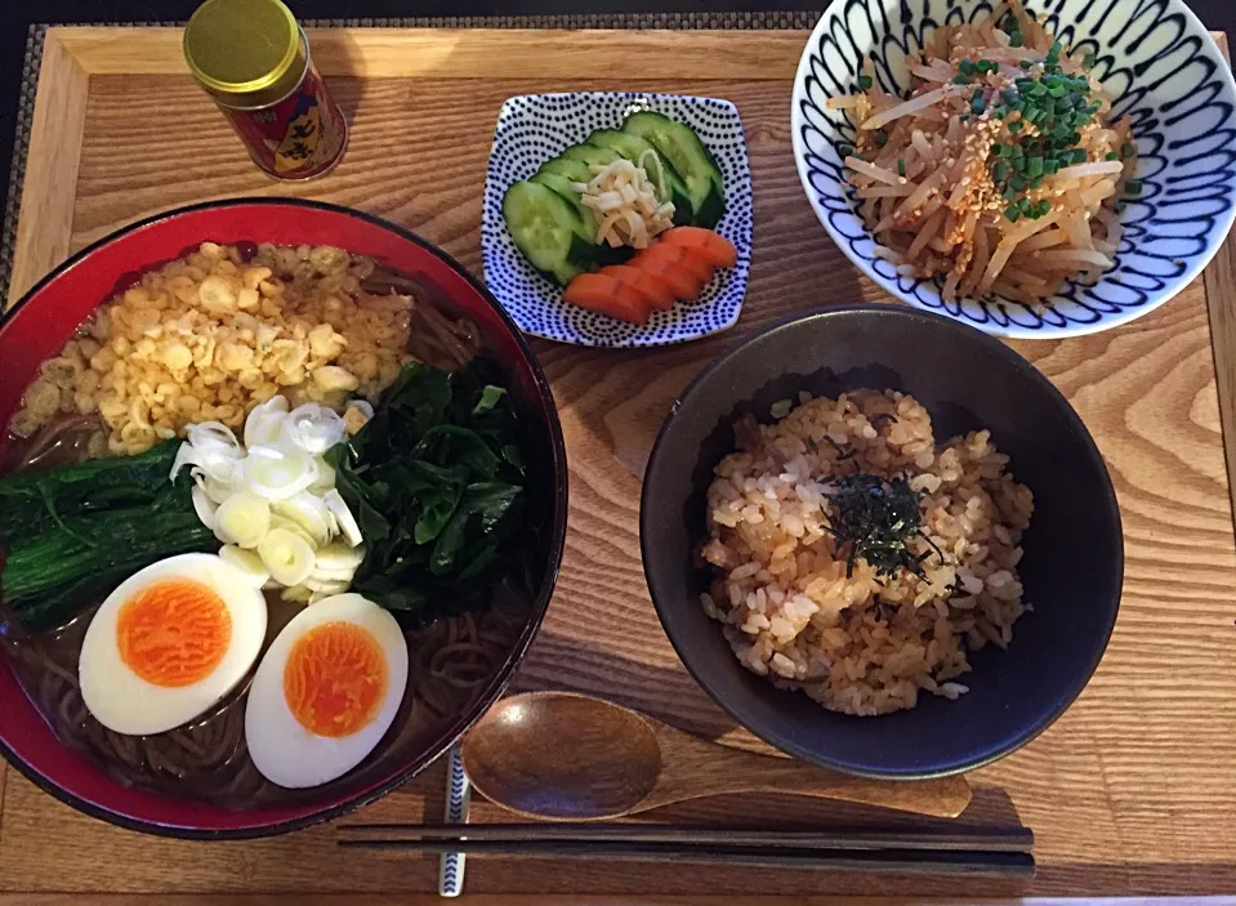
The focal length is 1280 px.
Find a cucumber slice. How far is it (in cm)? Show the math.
Location: (685, 163)
Opposite edges: (645, 111), (723, 214)
Size in the image = √((723 − 645)² + (214 − 111)²) = 129 px
Real size ≈ 4.5 cm
Distance from the camera = focal length × real size / size in the image = 1280 × 4.5 / 129 = 44.7 cm
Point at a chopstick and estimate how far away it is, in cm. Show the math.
Location: (726, 844)
Opposite edges: (339, 839), (1030, 855)
Size in the image = √((1030 − 339)² + (855 − 839)²) = 691 px
Real size ≈ 20.1 cm
Distance from the camera = focal length × real size / size in the image = 1280 × 20.1 / 691 = 37.2 cm
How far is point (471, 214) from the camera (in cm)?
44.9
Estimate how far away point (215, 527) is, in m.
0.395
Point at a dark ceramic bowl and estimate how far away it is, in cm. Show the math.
Location: (953, 406)
Opposite edges: (713, 364), (1076, 696)
Size in the image = √((1076 − 713)² + (696 − 364)²) = 492 px
Real size ≈ 14.2 cm
Distance from the camera = focal length × real size / size in the image = 1280 × 14.2 / 492 = 36.9 cm
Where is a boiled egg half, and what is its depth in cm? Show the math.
Location: (325, 692)
Opposite edges: (273, 782), (376, 605)
Size in the image = √((376 − 273)² + (782 − 605)²) = 205 px
Real size ≈ 6.1 cm
Distance from the camera = focal length × real size / size in the image = 1280 × 6.1 / 205 = 38.1 cm
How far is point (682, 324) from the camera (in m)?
0.424
